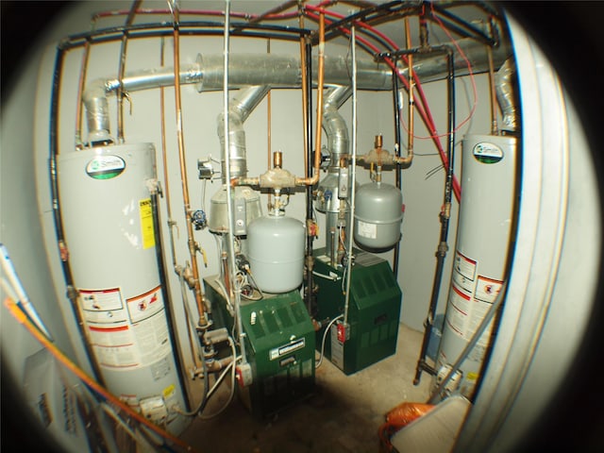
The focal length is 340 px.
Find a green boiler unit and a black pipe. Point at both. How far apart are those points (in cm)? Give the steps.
Green boiler unit: pixel (360, 310), depth ≈ 216.7 cm
Black pipe: pixel (59, 218), depth ≈ 155.2 cm
Gap across the image ≈ 158.7 cm
Depth gap = 216.7 - 155.2 = 61.5 cm
Total distance = √(gap across the image² + depth gap²) = √(158.7² + 61.5²) = 170.2 cm
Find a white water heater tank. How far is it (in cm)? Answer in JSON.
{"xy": [120, 274], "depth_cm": 155.5}
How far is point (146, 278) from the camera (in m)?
1.632
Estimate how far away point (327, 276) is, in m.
2.326
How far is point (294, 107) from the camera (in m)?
2.369
